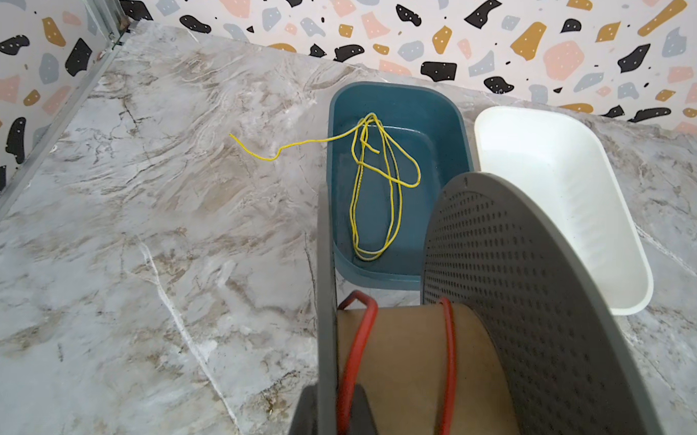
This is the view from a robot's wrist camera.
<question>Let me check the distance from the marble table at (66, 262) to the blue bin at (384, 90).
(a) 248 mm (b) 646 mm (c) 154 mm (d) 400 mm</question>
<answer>d</answer>
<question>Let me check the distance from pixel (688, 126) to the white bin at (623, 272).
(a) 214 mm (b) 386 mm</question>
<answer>b</answer>
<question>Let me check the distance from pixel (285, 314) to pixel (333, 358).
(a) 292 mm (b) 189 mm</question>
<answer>a</answer>
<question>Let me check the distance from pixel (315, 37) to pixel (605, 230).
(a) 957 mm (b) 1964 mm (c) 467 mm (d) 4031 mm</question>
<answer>c</answer>
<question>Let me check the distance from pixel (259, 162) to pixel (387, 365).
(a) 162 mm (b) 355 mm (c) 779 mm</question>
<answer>b</answer>
